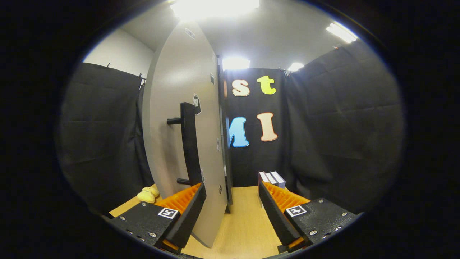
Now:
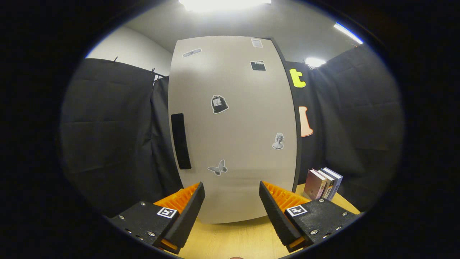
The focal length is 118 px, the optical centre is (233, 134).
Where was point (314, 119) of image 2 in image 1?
[281, 124]
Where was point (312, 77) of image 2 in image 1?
[285, 83]
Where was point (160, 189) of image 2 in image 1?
[141, 181]
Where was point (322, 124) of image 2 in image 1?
[289, 129]
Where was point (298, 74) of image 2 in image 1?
[270, 81]
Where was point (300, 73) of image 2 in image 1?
[272, 80]
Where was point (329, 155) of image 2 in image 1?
[294, 160]
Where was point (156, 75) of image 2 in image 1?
[142, 79]
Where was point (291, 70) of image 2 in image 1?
[263, 77]
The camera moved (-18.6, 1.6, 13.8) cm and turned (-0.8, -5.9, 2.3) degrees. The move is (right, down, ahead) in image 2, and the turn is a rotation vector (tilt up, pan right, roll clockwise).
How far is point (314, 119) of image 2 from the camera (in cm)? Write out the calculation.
Match in image 1: (281, 124)
Lens distortion: too large to triangulate
Depth ≈ 91.3 cm
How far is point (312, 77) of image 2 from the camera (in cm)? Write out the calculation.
Match in image 1: (285, 83)
Lens distortion: too large to triangulate
Depth ≈ 93.5 cm
